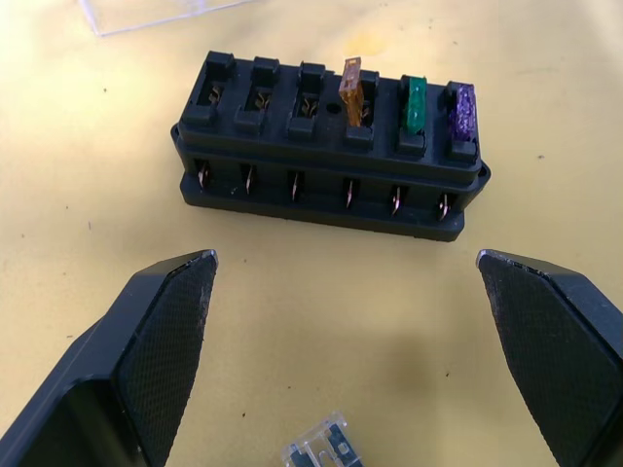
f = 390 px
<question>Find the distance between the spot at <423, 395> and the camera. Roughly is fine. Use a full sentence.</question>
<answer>From the viewpoint of this photo, the spot at <423, 395> is 10 cm away.</answer>
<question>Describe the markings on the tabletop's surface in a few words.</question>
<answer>Small scattered dark specks</answer>
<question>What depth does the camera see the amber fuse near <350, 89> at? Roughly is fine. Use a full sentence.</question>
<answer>From the viewpoint of this photo, the amber fuse near <350, 89> is 11 cm away.</answer>
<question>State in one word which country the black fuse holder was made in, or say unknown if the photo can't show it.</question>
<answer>Unknown</answer>
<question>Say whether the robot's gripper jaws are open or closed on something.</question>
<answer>Open, holding nothing</answer>
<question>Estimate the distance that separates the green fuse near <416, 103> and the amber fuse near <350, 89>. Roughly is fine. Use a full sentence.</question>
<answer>The 3D distance between the green fuse near <416, 103> and the amber fuse near <350, 89> comes to 2 cm.</answer>
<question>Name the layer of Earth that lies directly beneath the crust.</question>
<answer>The mantle</answer>
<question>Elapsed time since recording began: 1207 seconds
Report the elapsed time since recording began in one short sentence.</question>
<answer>The elapsed time is 1207 seconds.</answer>
